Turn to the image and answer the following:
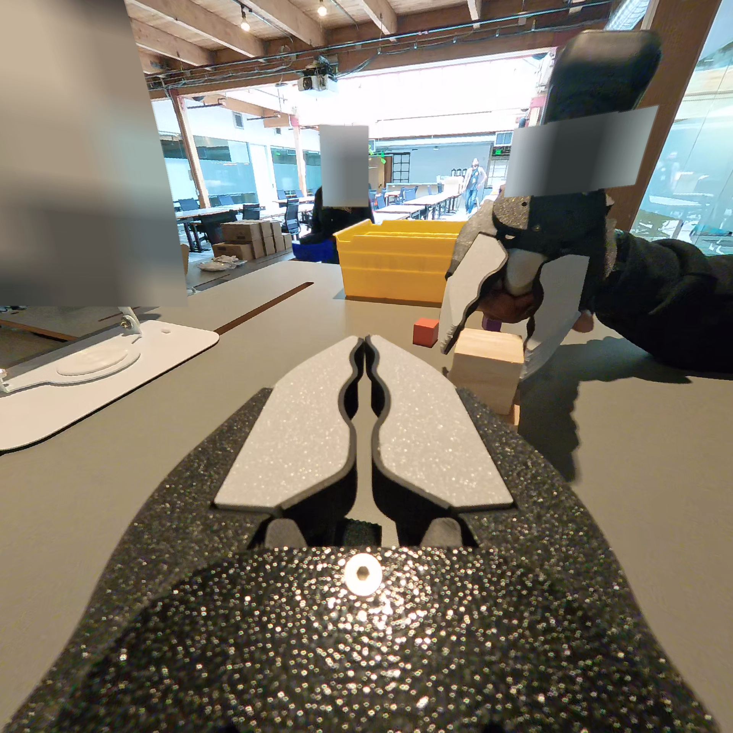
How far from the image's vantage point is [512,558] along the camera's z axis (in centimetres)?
5.6

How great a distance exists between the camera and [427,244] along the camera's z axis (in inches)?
18.13

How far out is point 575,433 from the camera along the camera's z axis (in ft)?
0.814

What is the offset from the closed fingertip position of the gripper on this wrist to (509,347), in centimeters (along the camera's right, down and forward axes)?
(8.7, -0.2, 4.3)

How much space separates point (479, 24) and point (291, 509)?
6504 millimetres

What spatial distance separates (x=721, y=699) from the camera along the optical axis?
0.122 m

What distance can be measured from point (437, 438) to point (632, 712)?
2.00 inches

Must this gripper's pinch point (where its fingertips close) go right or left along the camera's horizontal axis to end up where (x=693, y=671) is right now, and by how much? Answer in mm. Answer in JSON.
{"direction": "right", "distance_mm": 137}

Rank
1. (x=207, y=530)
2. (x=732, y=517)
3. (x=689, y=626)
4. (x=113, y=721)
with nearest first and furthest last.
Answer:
1. (x=113, y=721)
2. (x=207, y=530)
3. (x=689, y=626)
4. (x=732, y=517)

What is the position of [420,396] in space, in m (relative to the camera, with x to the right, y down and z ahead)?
(0.017, 0.009, 0.095)

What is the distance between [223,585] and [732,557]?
0.261 meters

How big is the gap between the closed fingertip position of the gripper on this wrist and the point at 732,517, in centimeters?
24.7

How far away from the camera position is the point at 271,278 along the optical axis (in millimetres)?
645

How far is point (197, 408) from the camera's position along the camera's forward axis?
11.07 inches

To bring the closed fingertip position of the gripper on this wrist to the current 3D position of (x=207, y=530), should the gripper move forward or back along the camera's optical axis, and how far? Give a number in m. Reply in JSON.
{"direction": "back", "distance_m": 0.085}

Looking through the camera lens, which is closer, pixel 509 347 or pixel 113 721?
pixel 113 721

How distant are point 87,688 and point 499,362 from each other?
182 millimetres

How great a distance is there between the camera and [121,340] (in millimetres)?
385

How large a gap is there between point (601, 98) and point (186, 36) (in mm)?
7729

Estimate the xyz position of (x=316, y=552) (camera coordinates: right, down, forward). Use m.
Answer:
(-0.009, 0.032, 0.052)

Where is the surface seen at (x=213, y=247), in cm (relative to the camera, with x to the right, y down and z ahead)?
(-127.6, -99.2, 257.3)

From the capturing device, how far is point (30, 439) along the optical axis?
24.5cm

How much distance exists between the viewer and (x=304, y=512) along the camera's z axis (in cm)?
6.6

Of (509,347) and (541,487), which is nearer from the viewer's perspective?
(541,487)

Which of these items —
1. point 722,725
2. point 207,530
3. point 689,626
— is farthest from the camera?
point 689,626

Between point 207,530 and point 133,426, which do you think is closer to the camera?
point 207,530

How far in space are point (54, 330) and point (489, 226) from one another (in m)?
1.938
